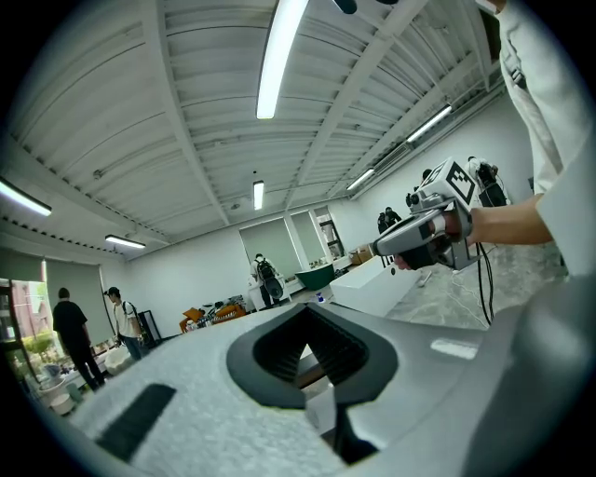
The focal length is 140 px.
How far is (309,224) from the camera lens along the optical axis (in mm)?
5338

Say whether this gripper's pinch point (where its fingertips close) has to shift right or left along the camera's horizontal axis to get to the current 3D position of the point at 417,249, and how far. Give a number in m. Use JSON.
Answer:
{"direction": "right", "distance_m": 0.173}

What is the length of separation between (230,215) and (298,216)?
240.1cm

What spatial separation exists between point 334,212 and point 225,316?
16.455 feet

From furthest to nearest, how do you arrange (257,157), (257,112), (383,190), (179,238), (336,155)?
(383,190) > (179,238) > (336,155) > (257,157) > (257,112)

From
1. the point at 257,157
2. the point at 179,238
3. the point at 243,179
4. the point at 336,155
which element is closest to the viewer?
the point at 257,157

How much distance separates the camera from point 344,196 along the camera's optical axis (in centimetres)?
575.4

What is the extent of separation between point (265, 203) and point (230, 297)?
3.058 meters

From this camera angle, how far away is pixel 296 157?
258.5cm

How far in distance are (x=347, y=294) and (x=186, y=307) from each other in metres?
4.476

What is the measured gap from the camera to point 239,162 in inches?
82.42

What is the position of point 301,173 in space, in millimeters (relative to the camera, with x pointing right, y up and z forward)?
(-36, 1433, 3064)

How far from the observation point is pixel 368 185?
4.768m

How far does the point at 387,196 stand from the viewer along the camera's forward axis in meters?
4.526

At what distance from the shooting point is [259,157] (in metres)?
2.193

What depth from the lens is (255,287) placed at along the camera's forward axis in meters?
3.554

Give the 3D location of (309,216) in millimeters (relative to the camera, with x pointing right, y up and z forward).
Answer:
(266, 759, 5406)

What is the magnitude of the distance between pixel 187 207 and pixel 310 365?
345.1 centimetres

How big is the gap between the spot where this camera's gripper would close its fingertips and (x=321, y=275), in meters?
4.175

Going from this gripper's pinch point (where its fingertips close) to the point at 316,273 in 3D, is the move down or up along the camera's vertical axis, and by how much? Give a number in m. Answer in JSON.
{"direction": "down", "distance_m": 1.046}

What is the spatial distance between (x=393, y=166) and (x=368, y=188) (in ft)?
4.224

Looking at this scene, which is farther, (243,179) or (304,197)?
(304,197)

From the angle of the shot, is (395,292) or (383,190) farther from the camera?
(383,190)

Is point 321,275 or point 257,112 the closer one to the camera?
point 257,112

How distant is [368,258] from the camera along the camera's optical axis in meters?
4.361

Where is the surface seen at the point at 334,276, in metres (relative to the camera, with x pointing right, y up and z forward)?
(1.021, -1.285, 4.333)

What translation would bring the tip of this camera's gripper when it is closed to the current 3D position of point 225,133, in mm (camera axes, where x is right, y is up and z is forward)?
(-1008, 1386, 1342)
